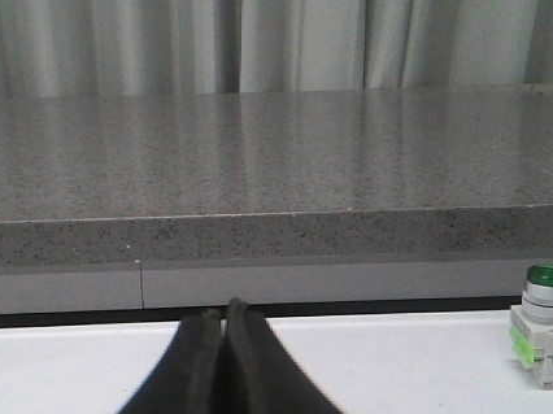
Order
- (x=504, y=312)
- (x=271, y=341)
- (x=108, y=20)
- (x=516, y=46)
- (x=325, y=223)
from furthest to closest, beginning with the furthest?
(x=516, y=46)
(x=108, y=20)
(x=504, y=312)
(x=325, y=223)
(x=271, y=341)

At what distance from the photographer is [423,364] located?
48.4 cm

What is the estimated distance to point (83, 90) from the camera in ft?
3.662

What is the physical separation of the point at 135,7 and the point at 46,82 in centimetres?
20.3

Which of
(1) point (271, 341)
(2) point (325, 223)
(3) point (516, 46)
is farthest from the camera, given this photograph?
(3) point (516, 46)

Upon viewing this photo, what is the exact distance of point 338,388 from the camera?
454mm

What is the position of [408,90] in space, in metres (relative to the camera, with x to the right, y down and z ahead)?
(0.224, -0.200, 1.117)

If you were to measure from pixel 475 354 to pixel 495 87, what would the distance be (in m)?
0.737

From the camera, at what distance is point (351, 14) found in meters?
1.081

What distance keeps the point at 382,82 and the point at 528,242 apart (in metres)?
0.642

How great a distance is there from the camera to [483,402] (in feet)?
1.449

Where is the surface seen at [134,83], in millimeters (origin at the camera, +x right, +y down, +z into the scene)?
(-248, -216, 1098)

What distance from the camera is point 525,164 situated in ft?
2.120

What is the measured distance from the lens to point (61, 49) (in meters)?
1.070

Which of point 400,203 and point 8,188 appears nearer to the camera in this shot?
point 400,203

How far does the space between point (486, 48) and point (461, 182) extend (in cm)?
67.6

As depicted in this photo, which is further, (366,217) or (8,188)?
(8,188)

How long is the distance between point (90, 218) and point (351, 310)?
238 mm

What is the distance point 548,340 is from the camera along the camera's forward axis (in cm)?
44.3

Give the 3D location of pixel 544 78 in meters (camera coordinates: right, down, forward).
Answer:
(0.486, -0.235, 1.219)

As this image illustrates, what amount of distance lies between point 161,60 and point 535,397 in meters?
0.856

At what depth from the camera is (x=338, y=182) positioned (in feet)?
1.945

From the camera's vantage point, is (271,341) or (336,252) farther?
(336,252)
